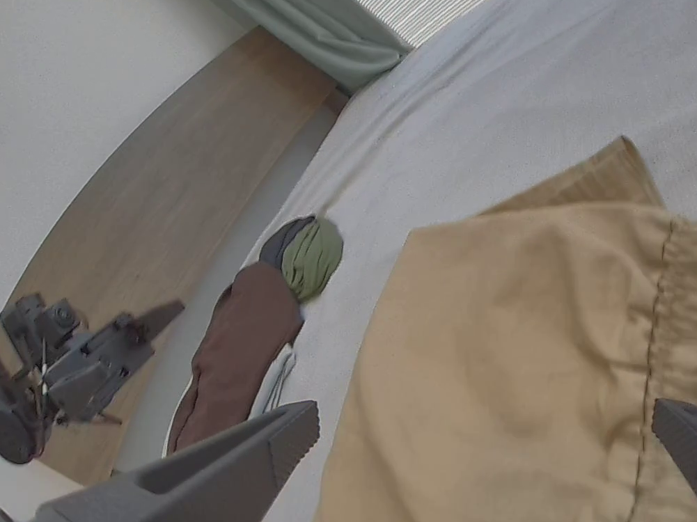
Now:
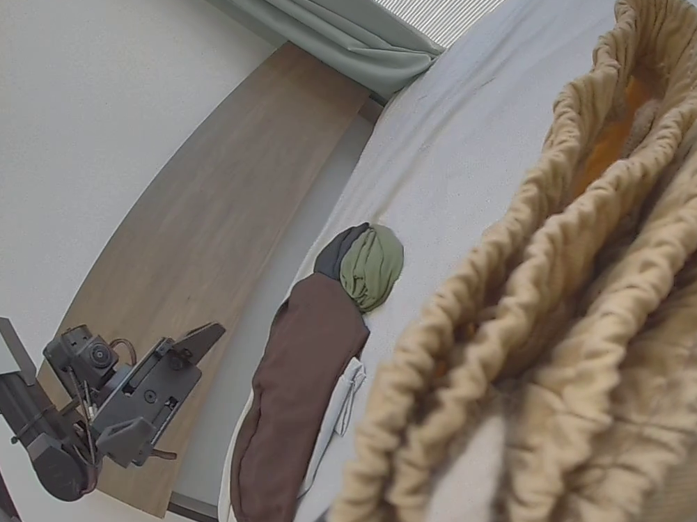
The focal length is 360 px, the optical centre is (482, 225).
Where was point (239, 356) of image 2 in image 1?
[183, 335]
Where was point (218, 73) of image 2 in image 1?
[187, 51]
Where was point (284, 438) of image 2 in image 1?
[216, 418]
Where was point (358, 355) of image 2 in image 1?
[290, 342]
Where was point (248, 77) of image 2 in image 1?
[216, 58]
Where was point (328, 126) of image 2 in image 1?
[291, 114]
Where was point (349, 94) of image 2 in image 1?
[316, 83]
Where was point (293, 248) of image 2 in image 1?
[245, 232]
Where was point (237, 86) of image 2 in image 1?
[204, 66]
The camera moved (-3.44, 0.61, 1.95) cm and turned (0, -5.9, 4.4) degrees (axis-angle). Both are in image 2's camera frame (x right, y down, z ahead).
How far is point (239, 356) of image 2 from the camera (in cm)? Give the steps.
Match in image 1: (183, 335)
Lens distortion: too large to triangulate
Estimated depth ≈ 77.5 cm
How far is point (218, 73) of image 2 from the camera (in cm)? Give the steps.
Match in image 1: (187, 51)
Lens distortion: too large to triangulate
Estimated depth ≈ 100.6 cm
